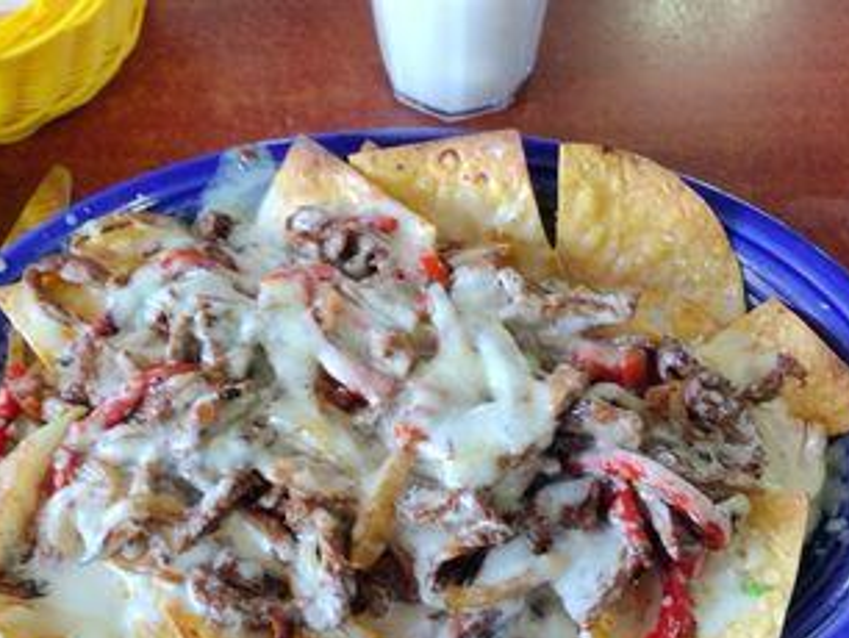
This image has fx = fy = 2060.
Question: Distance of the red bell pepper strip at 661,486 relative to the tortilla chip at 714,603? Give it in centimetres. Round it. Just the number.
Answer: 4

